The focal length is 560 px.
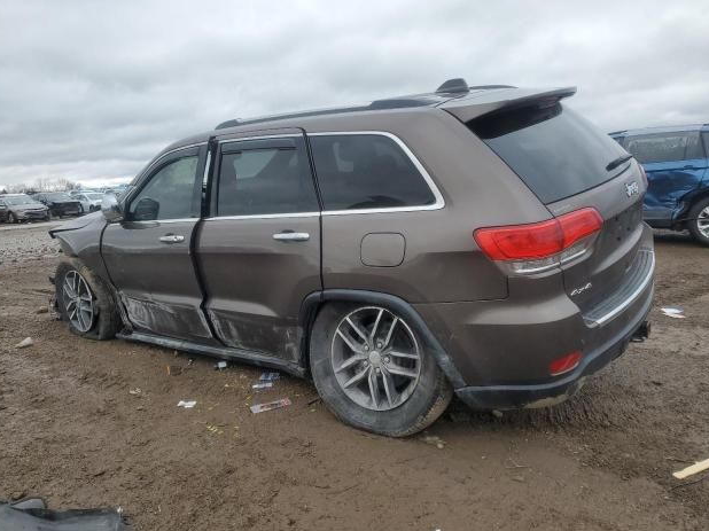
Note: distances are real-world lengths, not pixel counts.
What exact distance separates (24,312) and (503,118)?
592cm

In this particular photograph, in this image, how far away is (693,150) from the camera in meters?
8.68

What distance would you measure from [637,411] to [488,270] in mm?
1520

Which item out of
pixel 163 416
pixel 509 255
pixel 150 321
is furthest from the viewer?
pixel 150 321

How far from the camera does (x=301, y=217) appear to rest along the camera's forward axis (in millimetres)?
3320

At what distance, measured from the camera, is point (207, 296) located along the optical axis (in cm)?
394

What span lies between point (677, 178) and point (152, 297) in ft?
26.2

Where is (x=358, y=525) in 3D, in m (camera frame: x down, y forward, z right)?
(1.16, 2.50, 0.02)

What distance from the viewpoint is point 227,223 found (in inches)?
146

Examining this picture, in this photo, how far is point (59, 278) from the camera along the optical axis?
5.36 m

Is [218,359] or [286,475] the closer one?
[286,475]

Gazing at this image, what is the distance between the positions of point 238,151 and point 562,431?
8.72 feet

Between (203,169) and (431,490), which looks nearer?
(431,490)

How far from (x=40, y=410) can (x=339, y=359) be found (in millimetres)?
2148

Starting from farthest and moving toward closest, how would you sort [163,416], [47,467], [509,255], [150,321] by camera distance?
[150,321], [163,416], [47,467], [509,255]

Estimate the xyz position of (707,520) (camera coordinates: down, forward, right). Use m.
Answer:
(1.08, 2.39, 1.50)

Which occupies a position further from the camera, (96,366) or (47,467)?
(96,366)

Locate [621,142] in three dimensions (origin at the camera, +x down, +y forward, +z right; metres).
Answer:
(-2.07, 9.54, 4.51)

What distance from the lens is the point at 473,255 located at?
2671 mm

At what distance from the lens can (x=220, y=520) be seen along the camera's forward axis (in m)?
2.59

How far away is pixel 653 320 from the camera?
16.7ft

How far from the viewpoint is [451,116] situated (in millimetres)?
2933

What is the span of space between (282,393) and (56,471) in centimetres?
143
